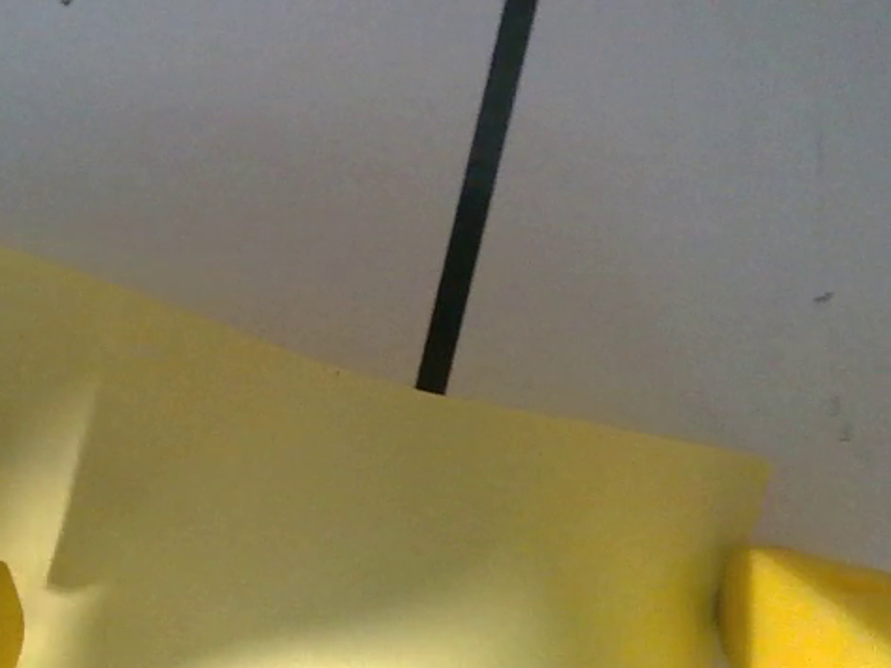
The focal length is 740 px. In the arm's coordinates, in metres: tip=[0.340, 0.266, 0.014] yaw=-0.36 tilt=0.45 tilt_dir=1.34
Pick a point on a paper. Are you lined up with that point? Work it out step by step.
Paper: at (368, 576)
Going straight down, the gripper lands at: (363, 588)
Offset right in the image ≈ 0.001 m
Offset up in the image ≈ 0.001 m
Image right, in the arm's axes = (cos(yaw), sin(yaw)) = (cos(-0.36), sin(-0.36)) = (0.936, -0.352)
Image up, in the arm's axes = (-sin(yaw), cos(yaw)) = (0.352, 0.936)
Move = offset right × image right + offset up × image up = 0.001 × (0.936, -0.352) + 0.001 × (0.352, 0.936) = (0.001, 0.001) m
Target = tip + move = (0.340, 0.266) + (0.001, 0.001) = (0.341, 0.267) m
Length of the move = √(0.001² + 0.001²) = 0.001 m
Lined up (within 0.02 m)? 0.001 < 0.02, so yes
